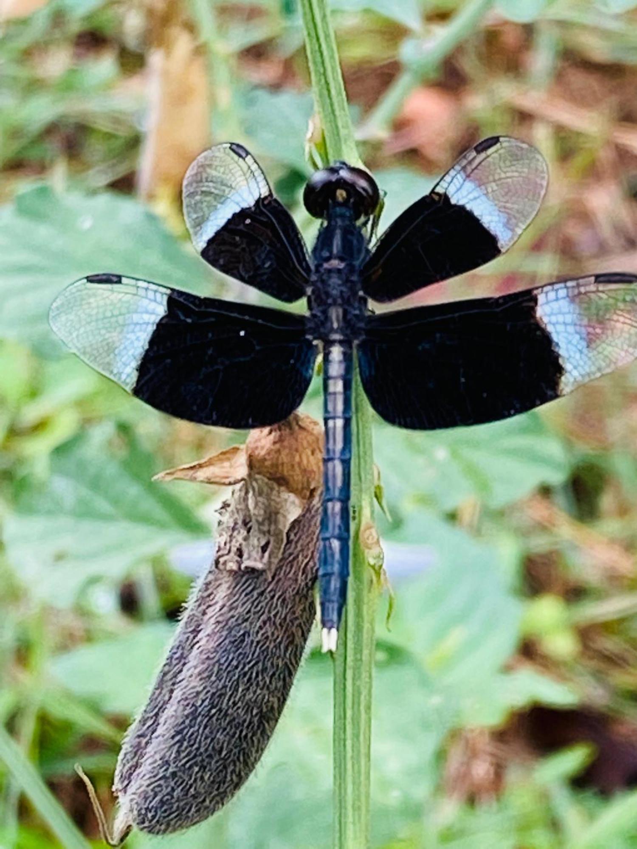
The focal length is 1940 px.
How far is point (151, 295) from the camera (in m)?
0.153
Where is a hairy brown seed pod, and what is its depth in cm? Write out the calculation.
Pixel: (232, 637)
Edge pixels: (164, 831), (306, 417)
Size in the image = √((306 - 164)² + (831 - 417)²) = 438 px
True size ≈ 3.0 cm
Depth = focal length × true size / size in the image = 1940 × 3.0 / 438 = 13.3 cm
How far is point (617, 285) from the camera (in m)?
0.149
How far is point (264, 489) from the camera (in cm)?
13.3
